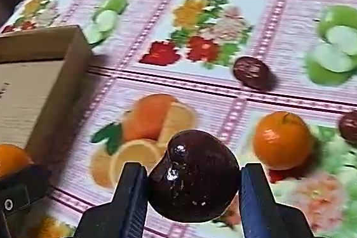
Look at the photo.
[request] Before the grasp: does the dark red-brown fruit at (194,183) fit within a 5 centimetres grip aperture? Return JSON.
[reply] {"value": true}
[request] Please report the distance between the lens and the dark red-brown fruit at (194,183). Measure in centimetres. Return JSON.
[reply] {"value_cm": 11.9}
